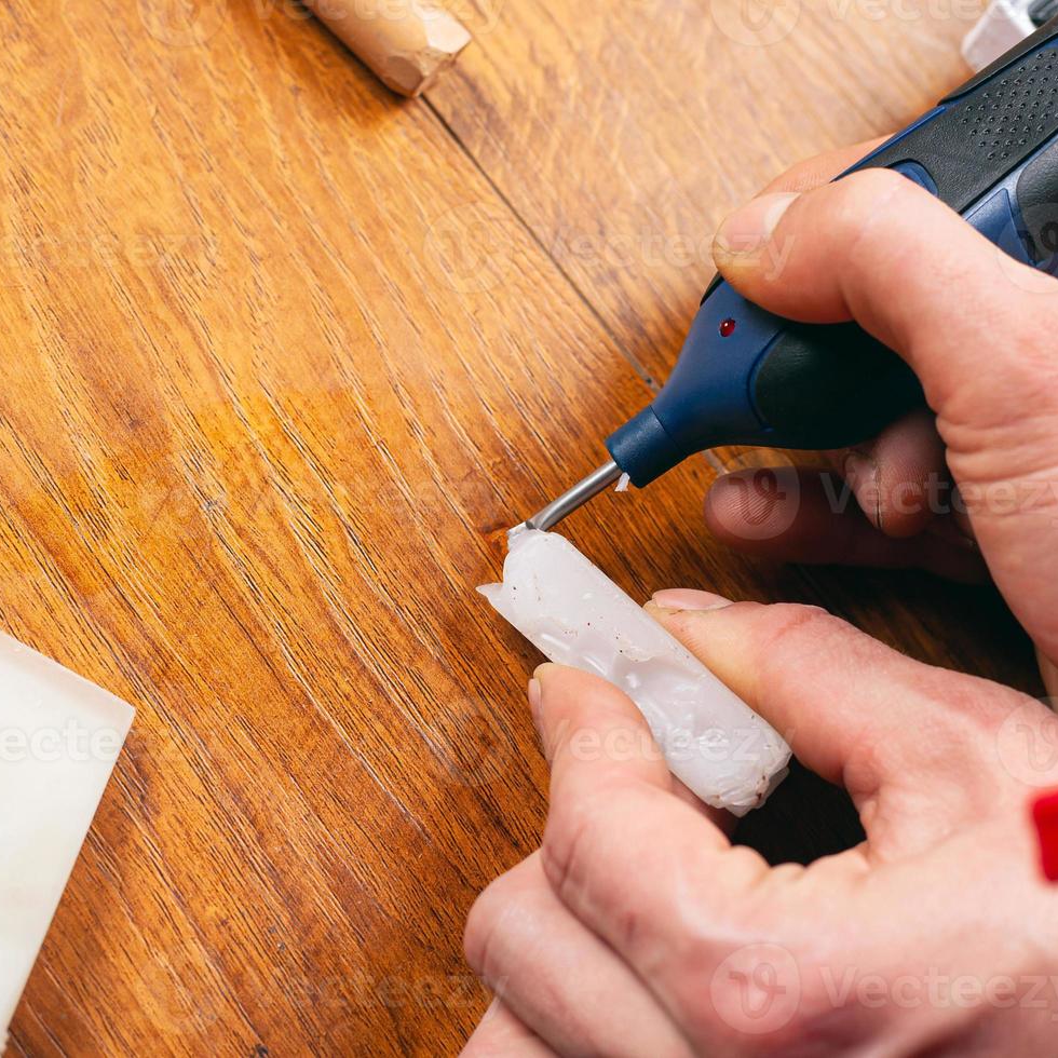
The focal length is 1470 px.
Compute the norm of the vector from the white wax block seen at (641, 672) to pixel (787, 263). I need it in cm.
Approximately 6.4 centimetres
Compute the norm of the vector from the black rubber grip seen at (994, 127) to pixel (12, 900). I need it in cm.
Approximately 17.8 centimetres
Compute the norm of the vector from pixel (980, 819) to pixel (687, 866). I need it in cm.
Approximately 3.9 centimetres
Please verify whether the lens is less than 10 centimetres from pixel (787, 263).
Nope
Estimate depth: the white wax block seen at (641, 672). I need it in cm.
Approximately 22.2 centimetres
